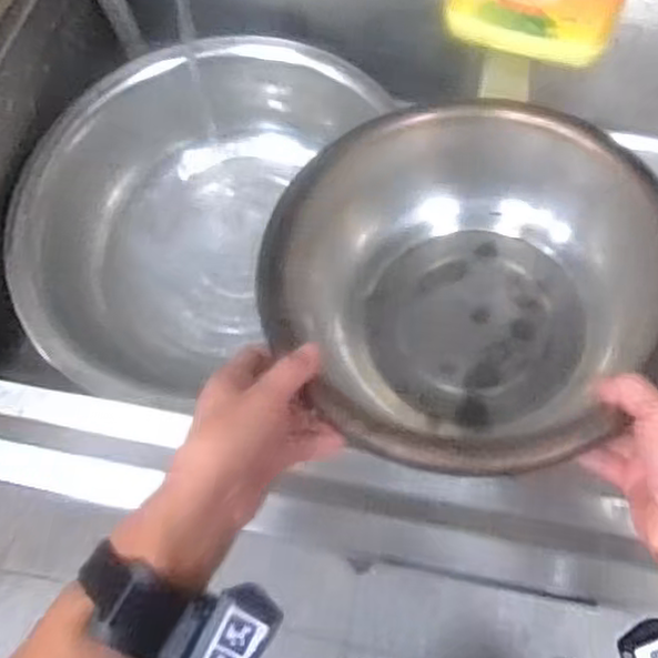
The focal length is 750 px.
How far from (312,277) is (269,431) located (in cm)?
16.7

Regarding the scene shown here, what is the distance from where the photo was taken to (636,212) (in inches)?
21.17

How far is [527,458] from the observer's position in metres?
0.474

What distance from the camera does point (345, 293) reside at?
0.625m

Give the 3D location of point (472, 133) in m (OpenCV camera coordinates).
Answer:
(0.119, -0.162, 0.591)

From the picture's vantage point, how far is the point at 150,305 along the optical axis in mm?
1015

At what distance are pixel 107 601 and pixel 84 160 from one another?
657mm

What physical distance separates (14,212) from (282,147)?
327 mm

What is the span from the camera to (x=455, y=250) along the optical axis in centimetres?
67.5

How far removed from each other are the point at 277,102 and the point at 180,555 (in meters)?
0.682

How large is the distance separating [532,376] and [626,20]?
0.478m

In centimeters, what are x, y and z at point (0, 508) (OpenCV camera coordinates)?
(-57.4, 29.2, 153.7)

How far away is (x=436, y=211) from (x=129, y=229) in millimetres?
532

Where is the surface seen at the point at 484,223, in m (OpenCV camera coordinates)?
(0.132, -0.090, 0.613)

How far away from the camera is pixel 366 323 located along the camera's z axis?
0.651 meters

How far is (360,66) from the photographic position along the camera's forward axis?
0.910 meters

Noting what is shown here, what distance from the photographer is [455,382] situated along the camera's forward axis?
60.8cm

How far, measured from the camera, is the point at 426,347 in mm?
624
